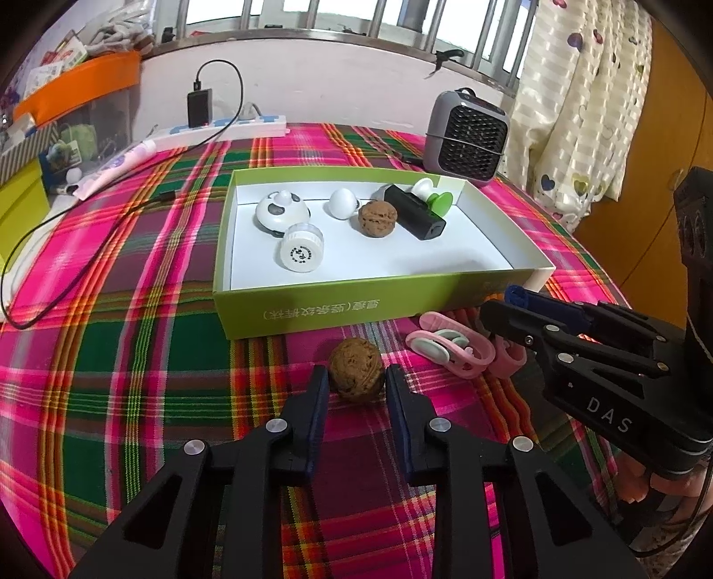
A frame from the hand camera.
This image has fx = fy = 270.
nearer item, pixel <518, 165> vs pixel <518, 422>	pixel <518, 422>
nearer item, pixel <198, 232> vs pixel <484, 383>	pixel <484, 383>
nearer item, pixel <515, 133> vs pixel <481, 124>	pixel <481, 124>
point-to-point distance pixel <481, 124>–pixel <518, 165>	487 mm
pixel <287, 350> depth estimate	139 mm
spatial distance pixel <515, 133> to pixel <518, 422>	774 mm
